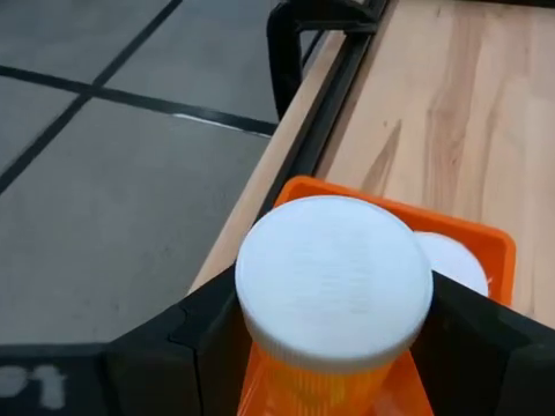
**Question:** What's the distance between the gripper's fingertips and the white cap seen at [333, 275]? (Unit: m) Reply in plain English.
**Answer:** Measured from the fingertips, the white cap seen at [333, 275] is 0.033 metres away.

